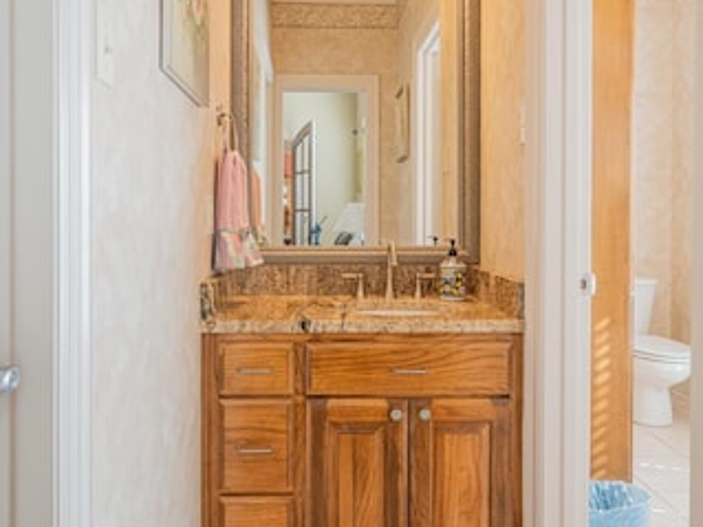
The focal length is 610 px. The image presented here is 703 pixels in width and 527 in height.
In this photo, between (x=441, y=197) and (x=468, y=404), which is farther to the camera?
(x=441, y=197)

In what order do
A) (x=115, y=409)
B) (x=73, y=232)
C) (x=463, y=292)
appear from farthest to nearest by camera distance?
(x=463, y=292)
(x=115, y=409)
(x=73, y=232)

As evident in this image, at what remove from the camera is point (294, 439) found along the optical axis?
1978 mm

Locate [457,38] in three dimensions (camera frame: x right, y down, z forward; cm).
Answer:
(42, -90, 237)

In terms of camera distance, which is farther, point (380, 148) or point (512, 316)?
point (380, 148)

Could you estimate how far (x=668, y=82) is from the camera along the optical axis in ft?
12.8

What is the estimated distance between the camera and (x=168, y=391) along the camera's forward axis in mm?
1533

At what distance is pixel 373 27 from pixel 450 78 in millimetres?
378

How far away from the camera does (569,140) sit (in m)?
1.71

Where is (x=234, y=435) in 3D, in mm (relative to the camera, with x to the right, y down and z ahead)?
(-367, 529, 1962)

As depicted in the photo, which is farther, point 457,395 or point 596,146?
point 596,146

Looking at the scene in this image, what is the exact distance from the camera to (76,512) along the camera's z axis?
92cm

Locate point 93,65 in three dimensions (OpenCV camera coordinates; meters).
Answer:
(-0.42, -0.32, 0.96)

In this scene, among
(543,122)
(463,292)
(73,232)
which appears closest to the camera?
(73,232)

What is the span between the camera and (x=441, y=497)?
2001mm

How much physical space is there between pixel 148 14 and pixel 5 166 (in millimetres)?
613

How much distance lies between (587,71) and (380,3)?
103cm

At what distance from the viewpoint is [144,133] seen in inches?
49.8

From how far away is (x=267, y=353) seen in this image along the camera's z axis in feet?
6.41

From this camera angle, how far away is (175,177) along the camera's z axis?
1.55 m

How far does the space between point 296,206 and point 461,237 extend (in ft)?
2.22

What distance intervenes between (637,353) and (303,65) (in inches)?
95.8

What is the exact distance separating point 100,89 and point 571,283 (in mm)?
1333
